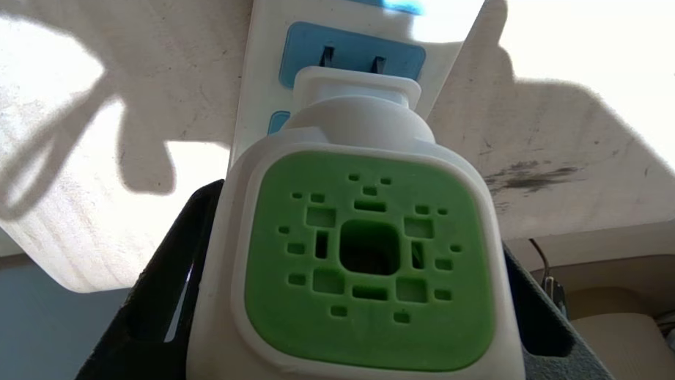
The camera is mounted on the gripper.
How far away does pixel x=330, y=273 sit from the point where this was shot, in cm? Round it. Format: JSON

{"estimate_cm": 8}

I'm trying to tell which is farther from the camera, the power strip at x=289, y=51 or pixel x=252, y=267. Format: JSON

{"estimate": "power strip at x=289, y=51"}

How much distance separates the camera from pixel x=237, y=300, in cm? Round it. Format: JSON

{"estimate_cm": 7}

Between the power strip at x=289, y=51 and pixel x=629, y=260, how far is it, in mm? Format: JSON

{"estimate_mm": 1219}

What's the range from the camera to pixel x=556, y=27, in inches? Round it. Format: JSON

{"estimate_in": 7}

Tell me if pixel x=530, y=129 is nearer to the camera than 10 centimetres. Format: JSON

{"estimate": false}

